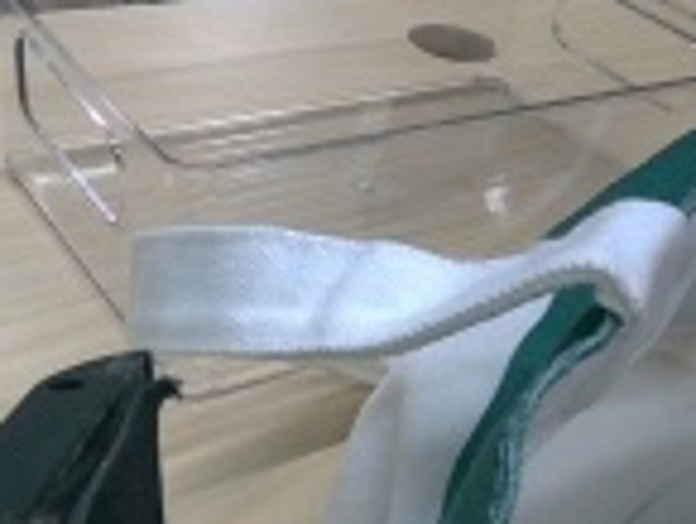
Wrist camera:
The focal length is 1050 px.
How far away from the viewer does point (x=352, y=112) sit? No need to be exact.
=> 0.49 meters.
please estimate depth for point (x=645, y=252)
No need to be exact.
=> 0.14 meters.
What distance is point (x=112, y=74) from the camera at? No need to be exact.
=> 0.48 meters.
What's the depth of point (x=175, y=185) in this frame? No need to be exact.
=> 0.29 meters.
Please compute the straight-line distance between point (x=448, y=84) and point (x=645, y=252). No need to be exact.
=> 0.41 meters.
